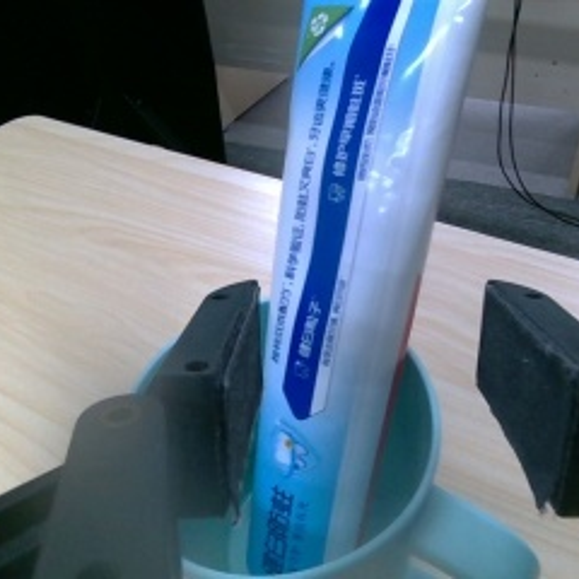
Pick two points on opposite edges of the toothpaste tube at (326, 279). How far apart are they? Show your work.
True span ≈ 3.9 cm
Endpoints: (274, 272), (415, 292)
Apparent span = √((415 - 274)² + (292 - 272)²) = 142 px
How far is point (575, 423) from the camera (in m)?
0.073
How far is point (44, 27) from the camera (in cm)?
124.9
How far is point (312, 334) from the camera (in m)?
0.138
